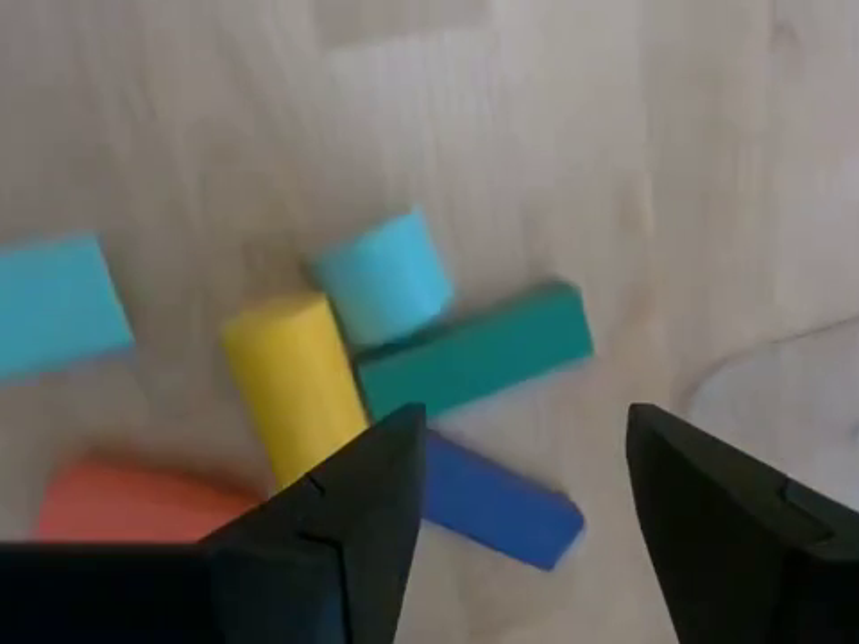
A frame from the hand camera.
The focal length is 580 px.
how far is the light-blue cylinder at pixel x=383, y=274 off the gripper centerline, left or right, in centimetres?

3.6 centimetres to the left

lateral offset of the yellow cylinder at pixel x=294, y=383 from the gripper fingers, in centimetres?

5.7 centimetres to the left

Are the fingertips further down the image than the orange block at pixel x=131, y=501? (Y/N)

N

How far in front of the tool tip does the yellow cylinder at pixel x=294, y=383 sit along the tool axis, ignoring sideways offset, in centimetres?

Around 3.9 centimetres

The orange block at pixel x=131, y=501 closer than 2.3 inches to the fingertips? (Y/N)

N

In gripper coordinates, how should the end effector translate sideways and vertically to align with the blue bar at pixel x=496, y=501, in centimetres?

0.3 centimetres to the left and 7.1 centimetres down

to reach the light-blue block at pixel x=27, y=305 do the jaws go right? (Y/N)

N

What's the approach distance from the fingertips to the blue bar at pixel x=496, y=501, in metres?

Around 0.068 metres

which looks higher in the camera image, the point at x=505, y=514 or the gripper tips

The gripper tips

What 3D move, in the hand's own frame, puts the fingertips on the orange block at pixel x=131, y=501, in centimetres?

10.2 centimetres to the left, 4.3 centimetres down and 3.1 centimetres forward

